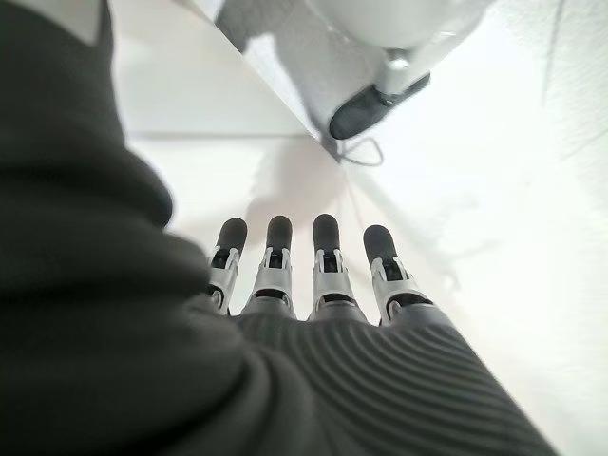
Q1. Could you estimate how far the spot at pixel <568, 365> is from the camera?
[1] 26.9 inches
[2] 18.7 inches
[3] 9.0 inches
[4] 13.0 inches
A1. 2

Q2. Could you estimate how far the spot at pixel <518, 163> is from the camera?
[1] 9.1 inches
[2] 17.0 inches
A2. 2

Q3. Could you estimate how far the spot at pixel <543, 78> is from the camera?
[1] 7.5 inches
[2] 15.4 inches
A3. 2

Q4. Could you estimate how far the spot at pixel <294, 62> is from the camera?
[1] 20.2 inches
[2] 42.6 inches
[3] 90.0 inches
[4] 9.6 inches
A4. 1

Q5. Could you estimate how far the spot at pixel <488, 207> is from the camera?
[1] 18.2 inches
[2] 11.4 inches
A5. 1

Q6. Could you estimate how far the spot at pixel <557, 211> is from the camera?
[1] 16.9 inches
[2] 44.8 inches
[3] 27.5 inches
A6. 1

